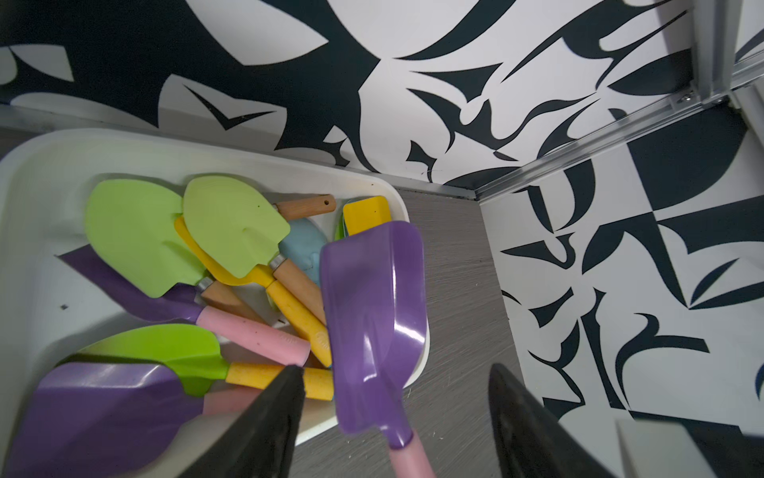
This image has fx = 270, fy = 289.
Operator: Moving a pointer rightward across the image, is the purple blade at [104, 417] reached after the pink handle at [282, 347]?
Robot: No.
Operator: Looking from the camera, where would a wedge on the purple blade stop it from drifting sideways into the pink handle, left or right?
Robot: Right.
